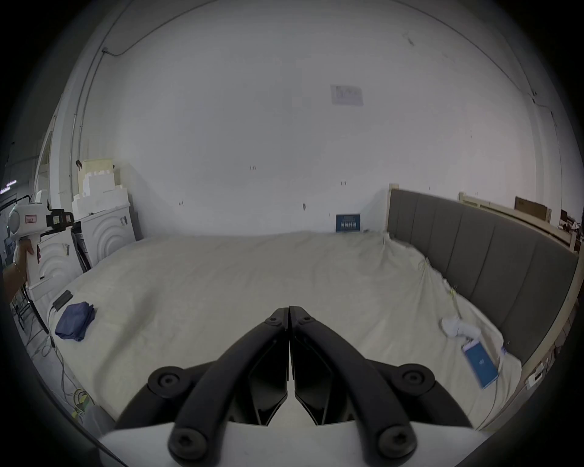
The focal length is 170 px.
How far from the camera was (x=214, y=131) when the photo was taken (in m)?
1.049

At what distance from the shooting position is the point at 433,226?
0.494 m

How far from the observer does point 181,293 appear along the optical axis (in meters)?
0.532

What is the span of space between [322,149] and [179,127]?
115.6cm

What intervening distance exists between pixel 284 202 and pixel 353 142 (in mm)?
651

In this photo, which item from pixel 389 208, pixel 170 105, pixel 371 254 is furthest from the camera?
pixel 170 105

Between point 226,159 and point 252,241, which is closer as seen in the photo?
point 252,241

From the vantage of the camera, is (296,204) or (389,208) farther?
(296,204)

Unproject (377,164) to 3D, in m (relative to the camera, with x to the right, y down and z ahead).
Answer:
(0.610, -0.496, 1.077)

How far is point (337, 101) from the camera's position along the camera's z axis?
0.947 meters

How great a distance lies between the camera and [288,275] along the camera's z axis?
65.9 cm

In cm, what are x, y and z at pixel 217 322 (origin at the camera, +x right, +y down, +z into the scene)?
(-21.4, 25.5, 42.8)

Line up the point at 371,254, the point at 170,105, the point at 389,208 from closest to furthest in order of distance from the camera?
the point at 371,254, the point at 389,208, the point at 170,105

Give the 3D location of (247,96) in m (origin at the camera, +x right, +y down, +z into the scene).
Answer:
(-0.320, -0.983, 0.959)

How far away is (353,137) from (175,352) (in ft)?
4.630

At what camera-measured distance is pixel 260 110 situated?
3.265ft

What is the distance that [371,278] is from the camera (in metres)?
0.576

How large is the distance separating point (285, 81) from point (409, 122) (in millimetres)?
978

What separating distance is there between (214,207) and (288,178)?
60.8 centimetres

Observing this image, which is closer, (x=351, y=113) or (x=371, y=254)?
(x=371, y=254)

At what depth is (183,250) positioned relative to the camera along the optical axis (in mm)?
927

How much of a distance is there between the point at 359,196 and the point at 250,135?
89.1cm

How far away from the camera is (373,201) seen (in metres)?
1.163
